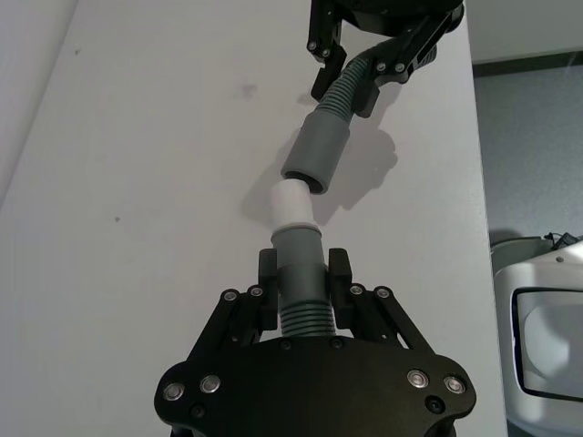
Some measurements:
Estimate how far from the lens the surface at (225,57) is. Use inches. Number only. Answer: 15.1
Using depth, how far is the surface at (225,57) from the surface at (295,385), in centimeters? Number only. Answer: 37.2
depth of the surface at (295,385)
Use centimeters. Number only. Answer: 8.8
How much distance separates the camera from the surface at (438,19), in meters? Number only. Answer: 0.176
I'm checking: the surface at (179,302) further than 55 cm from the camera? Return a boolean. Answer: false
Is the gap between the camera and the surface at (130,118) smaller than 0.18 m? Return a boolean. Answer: false
